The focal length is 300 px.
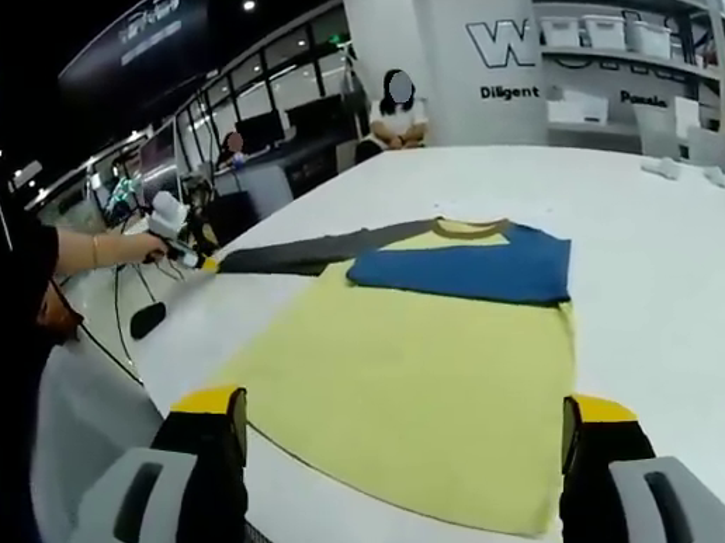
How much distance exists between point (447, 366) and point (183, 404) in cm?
22.9

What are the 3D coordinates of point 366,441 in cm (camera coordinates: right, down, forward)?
(-0.1, 14.1, 21.8)

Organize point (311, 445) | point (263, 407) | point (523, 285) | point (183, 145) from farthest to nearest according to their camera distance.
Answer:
point (183, 145) > point (523, 285) > point (263, 407) > point (311, 445)

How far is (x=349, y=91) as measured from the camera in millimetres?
2356

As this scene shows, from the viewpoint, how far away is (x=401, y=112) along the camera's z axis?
1.98m

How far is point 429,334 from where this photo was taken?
0.987ft

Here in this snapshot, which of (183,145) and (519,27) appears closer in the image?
(519,27)

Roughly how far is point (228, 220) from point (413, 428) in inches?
110.98

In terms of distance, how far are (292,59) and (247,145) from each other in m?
1.76

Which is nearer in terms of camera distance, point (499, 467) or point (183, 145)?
point (499, 467)

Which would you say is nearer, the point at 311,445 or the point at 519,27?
the point at 311,445

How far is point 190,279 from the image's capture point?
1.953 ft

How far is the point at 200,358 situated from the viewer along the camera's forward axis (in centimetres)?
36.1

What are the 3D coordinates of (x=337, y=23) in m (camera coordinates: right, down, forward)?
(-0.417, -2.988, 2.656)

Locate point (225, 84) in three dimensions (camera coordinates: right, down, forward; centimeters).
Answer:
(-248.9, -314.7, 399.1)

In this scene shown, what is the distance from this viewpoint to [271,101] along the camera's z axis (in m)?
3.77

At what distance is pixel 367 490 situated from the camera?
180mm

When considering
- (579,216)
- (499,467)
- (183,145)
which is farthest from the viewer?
(183,145)

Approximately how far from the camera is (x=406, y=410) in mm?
234

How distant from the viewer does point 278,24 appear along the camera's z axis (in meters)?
2.80

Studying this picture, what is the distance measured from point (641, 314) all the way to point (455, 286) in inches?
9.16

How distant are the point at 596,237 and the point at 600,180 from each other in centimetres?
31.6

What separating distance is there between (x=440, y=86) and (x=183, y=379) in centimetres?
279.3
